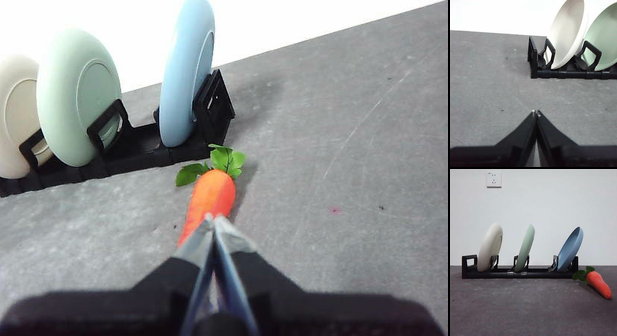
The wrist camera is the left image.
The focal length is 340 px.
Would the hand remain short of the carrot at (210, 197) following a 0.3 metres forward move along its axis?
No.
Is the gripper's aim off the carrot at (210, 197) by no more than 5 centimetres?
No.
